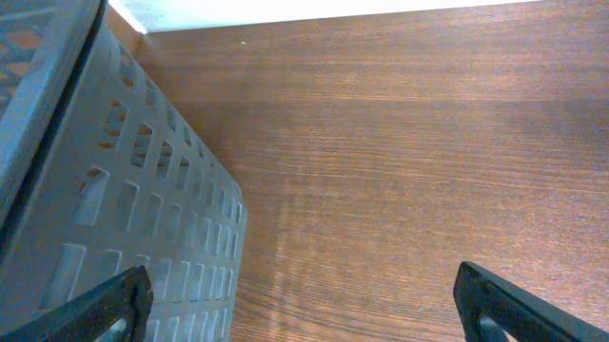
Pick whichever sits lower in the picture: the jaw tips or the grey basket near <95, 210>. The jaw tips.
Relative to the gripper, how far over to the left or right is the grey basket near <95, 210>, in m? Left by 0.095 meters.
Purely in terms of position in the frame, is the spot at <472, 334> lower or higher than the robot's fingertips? Lower.
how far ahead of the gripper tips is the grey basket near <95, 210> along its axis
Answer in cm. 4.6 centimeters.
